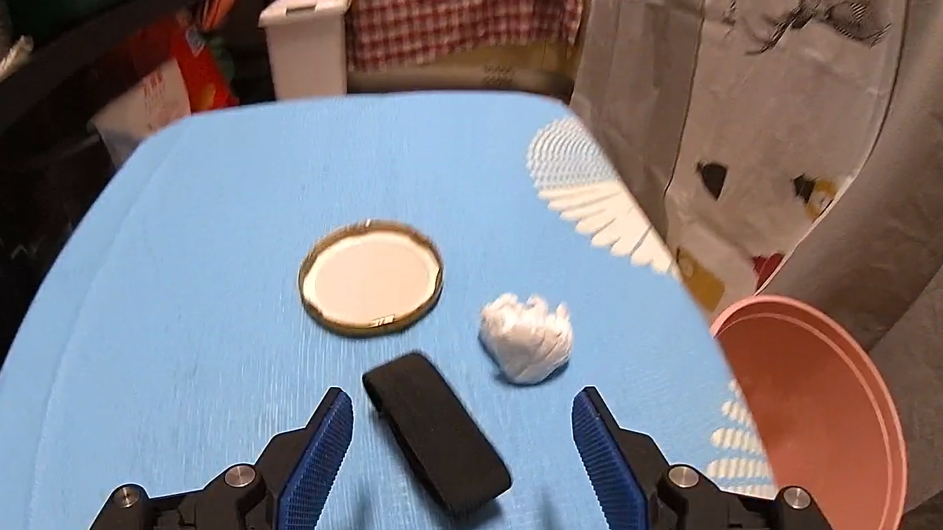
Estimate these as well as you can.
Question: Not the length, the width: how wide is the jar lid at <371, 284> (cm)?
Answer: About 7.9 centimetres.

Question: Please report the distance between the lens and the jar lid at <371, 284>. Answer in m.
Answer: That's 0.221 metres.

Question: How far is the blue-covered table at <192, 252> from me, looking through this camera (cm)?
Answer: I'd estimate 23.0 centimetres.

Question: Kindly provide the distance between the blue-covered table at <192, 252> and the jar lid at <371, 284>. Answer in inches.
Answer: About 5.0 inches apart.

